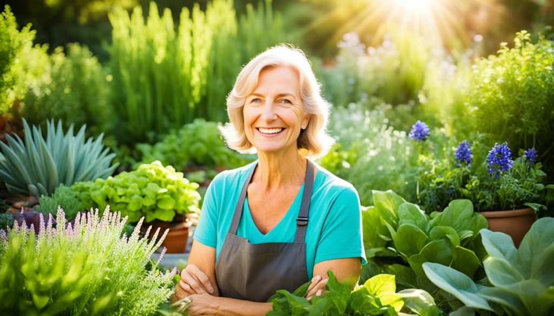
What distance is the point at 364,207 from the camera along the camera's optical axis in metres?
3.18

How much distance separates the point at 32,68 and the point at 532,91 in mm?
4610

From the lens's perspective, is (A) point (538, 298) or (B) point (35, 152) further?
(B) point (35, 152)

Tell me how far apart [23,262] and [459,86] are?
3.45 metres

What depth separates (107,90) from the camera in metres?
5.71

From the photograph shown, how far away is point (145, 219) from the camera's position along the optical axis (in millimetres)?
3547

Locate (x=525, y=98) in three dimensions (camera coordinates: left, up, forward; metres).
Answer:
(-1.51, 0.37, 3.25)

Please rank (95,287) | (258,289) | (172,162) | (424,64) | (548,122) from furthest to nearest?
(424,64), (172,162), (548,122), (258,289), (95,287)

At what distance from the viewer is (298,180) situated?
268 centimetres

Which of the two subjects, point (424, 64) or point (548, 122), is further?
point (424, 64)

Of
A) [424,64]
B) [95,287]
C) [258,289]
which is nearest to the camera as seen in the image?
[95,287]

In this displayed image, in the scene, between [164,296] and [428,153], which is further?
[428,153]

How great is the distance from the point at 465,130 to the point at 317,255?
2.23 m

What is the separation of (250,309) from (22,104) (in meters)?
3.45

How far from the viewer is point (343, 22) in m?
16.1

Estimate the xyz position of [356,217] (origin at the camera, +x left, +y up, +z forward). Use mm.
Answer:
(-371, -277, 2480)

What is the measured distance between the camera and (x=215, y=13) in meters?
7.36

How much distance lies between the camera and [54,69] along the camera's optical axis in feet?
18.0

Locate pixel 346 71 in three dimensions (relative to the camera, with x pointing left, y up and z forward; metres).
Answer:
(-1.01, 1.26, 7.78)

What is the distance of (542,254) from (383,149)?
2.31 meters

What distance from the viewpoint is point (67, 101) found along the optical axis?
202 inches

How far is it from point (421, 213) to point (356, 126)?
2.82 meters

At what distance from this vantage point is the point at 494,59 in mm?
3605
